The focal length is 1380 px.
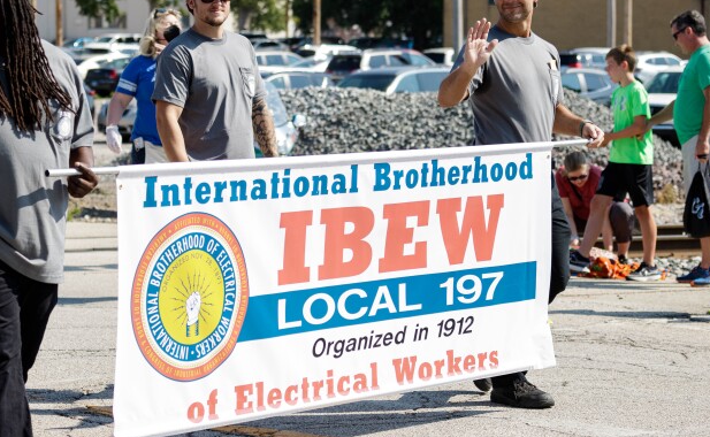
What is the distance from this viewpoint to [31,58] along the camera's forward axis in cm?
489

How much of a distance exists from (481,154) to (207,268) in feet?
5.14

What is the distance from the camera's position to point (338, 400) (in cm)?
576

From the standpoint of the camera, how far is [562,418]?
6.41 metres

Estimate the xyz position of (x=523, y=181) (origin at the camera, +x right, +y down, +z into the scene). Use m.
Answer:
(0.78, -0.17, 6.41)

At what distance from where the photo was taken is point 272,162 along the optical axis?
5.39 metres

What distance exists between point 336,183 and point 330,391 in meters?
0.87

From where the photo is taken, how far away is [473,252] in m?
6.25

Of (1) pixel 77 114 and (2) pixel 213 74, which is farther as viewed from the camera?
(2) pixel 213 74

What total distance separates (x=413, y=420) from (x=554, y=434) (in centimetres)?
68

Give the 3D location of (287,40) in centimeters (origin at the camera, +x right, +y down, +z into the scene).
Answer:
(-324, -848, 6587)

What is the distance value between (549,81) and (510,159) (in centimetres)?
59

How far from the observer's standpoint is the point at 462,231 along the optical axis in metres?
6.18

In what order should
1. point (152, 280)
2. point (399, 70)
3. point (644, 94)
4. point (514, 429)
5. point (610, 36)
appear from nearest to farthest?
point (152, 280) → point (514, 429) → point (644, 94) → point (399, 70) → point (610, 36)

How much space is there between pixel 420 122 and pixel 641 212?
8.89 meters

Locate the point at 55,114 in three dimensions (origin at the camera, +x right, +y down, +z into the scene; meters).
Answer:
(-1.08, -0.38, 4.97)

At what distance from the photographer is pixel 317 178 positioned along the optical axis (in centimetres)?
557

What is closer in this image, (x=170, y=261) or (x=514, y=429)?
(x=170, y=261)

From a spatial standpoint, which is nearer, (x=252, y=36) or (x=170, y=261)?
(x=170, y=261)

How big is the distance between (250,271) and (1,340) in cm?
105

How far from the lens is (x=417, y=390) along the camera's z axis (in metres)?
6.49

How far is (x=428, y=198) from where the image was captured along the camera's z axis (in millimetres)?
6018

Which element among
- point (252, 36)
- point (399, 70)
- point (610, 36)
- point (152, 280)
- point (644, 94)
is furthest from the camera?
point (252, 36)
